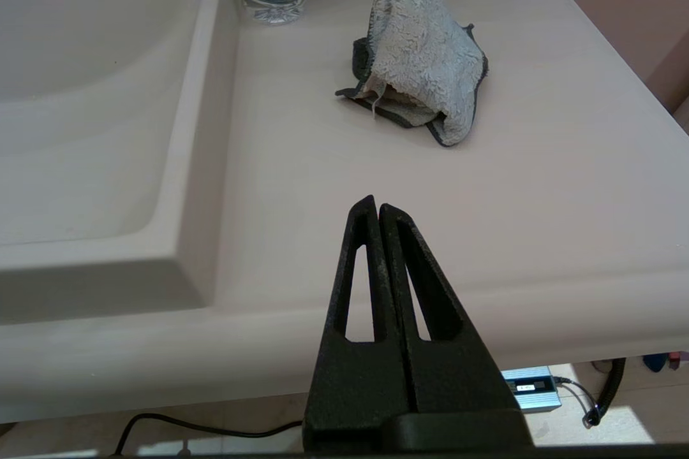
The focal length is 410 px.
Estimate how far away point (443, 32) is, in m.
0.293
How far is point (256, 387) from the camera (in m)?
0.242
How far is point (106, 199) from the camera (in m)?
0.311
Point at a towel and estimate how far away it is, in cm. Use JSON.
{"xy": [420, 70], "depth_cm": 28.5}
